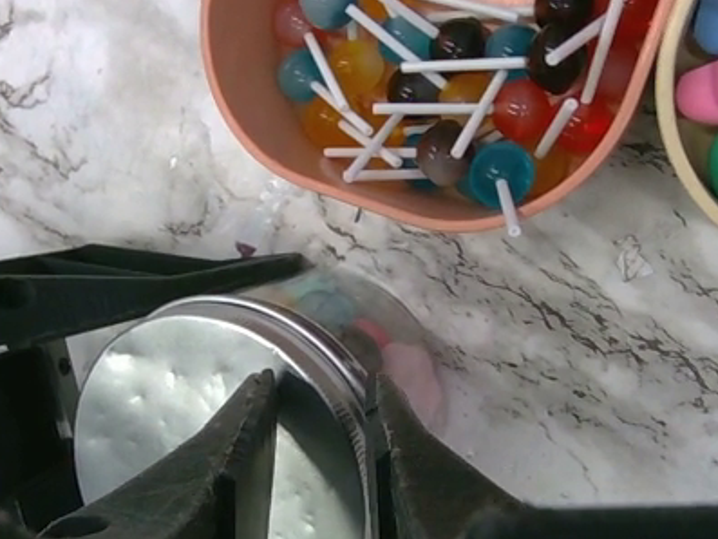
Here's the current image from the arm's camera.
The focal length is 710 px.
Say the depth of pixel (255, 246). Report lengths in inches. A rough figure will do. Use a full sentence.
From the viewpoint of this photo, pixel (255, 246) is 9 in away.
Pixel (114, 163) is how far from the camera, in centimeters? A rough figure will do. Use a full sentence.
Measured from the camera, pixel (114, 163) is 24 cm away.
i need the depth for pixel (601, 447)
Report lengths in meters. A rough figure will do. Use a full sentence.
The distance between the lens and pixel (601, 447) is 0.19 m.
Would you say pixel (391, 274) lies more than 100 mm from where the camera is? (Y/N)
Y
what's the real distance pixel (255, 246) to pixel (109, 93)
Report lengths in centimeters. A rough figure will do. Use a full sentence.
Going straight from pixel (255, 246) to pixel (109, 93) covers 7 cm.
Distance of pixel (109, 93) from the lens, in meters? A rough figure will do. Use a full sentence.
Pixel (109, 93) has a depth from the camera of 0.24 m.
